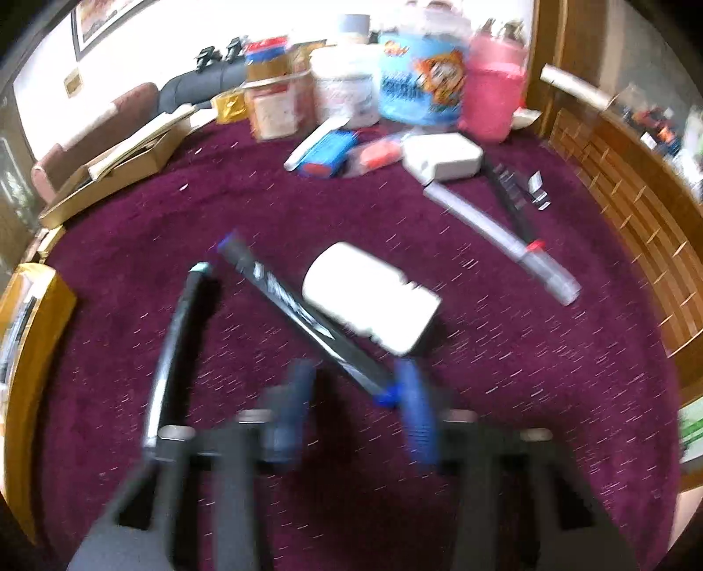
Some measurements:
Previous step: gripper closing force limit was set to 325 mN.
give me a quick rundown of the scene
A dark gripper is reaching over a table with a purple speckled cover. Pens and a white blocky object lie in the open area, with another white block, a clear-barrelled pen and a blue packet further back. Tubs and jars are grouped at the far end, and there are open boxes along the left side.
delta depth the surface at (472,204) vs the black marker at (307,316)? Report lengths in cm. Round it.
7
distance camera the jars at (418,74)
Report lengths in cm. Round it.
19
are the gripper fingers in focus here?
No, they're blurry compared with the objects on the tabletop.
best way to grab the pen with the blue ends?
Close the fingers across its barrel near the middle, keeping clear of the white object right beside it.
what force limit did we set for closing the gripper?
325 mN
